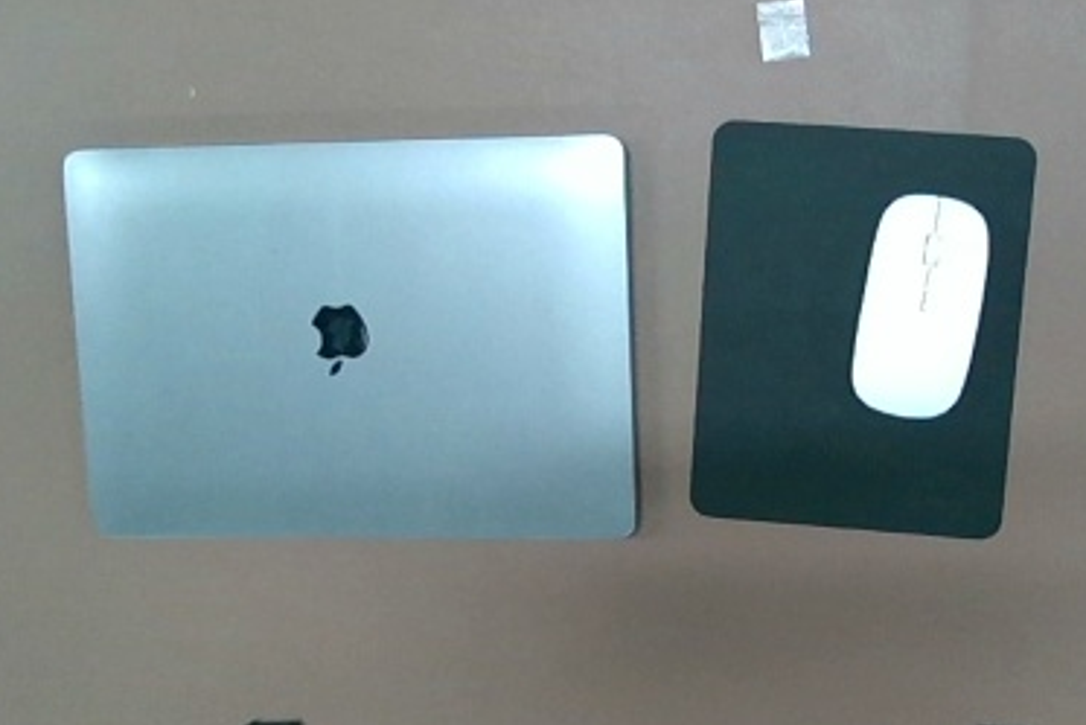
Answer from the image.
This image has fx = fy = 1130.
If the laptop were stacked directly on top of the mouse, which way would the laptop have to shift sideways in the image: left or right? right
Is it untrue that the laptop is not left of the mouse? yes
